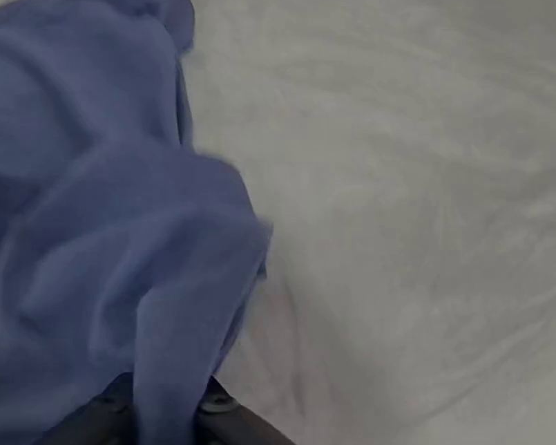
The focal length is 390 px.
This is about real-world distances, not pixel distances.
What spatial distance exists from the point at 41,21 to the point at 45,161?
0.620ft

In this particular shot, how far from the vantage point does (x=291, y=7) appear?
34.4cm

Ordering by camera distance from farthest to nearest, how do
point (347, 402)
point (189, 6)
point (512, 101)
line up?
point (189, 6) → point (512, 101) → point (347, 402)

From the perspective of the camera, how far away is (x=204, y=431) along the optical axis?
0.078 meters

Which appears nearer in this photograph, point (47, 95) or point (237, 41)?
point (47, 95)

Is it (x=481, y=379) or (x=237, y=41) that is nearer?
(x=481, y=379)

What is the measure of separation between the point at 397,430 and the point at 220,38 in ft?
0.994

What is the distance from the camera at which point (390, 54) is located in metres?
0.300

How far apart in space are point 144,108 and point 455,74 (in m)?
0.244

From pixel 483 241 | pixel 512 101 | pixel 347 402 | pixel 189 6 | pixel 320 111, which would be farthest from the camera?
pixel 189 6

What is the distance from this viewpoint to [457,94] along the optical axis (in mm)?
275

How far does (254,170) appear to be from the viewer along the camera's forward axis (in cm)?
22.0

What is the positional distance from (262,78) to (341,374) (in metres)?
0.205

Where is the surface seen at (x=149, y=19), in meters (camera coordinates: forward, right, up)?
(0.280, -0.098, 0.168)

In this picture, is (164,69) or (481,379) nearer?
(481,379)

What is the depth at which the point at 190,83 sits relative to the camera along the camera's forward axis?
266mm

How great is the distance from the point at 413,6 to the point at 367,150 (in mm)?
239

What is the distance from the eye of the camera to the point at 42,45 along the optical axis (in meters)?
0.266

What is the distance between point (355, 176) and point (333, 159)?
16 mm

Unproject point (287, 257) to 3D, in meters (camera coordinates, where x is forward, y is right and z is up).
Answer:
(0.190, 0.005, -0.017)

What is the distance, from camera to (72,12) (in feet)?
0.955

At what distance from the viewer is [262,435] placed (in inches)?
3.05

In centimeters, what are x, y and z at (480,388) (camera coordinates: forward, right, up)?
(15.8, 9.6, -7.4)
